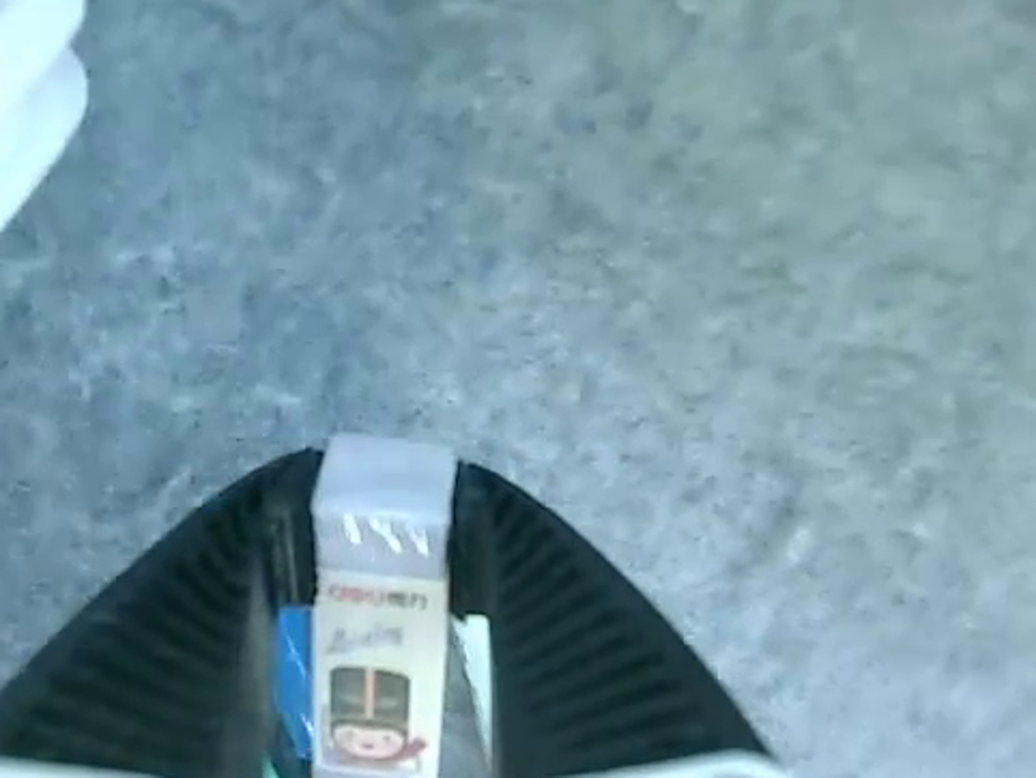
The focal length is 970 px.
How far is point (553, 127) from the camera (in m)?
0.172
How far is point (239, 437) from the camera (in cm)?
18.1
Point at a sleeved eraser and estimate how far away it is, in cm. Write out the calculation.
Pixel: (377, 669)
Edges: (313, 625), (449, 629)
Apparent size = sqrt((449 - 313)**2 + (629 - 625)**2) = 136 px
Physical size ~ 1.7 cm
Distance from the camera = focal length * physical size / apparent size = 970 * 1.7 / 136 = 12.1 cm
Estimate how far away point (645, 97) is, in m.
0.172
